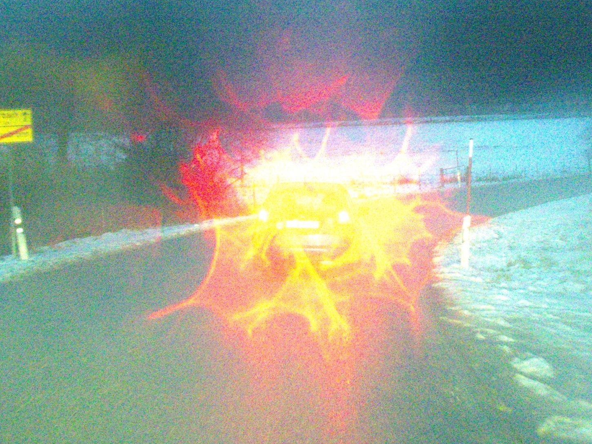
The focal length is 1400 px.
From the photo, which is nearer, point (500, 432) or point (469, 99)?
point (500, 432)

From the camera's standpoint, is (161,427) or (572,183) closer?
(161,427)

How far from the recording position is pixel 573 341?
14254 mm

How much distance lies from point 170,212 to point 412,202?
19.9 meters

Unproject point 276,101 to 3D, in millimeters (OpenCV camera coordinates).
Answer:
(-719, -4324, 50321)

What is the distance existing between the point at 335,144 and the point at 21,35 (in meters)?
6.54

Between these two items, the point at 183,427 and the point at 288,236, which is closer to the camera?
the point at 183,427

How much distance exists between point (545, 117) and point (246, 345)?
1191 centimetres

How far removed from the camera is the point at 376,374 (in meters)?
11.7

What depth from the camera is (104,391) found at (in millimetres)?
10466

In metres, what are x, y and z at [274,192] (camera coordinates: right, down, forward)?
(-0.33, -0.46, 21.73)

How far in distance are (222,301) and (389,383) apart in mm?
6971

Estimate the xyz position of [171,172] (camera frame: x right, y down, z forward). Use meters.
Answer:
(-3.82, -1.50, 42.95)

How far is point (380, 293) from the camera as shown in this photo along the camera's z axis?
1908 centimetres

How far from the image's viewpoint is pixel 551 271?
24.5 metres

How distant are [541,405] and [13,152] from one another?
52.7ft

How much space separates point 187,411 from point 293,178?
12255 millimetres

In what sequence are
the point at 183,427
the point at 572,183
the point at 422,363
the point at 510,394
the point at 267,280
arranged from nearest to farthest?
the point at 183,427 → the point at 510,394 → the point at 422,363 → the point at 267,280 → the point at 572,183

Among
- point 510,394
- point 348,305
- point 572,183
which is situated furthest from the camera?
point 572,183

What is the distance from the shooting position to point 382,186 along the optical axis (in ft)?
70.7

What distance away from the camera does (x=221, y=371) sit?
1167 cm

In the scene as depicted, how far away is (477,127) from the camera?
24.1 m

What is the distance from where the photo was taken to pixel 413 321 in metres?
15.9
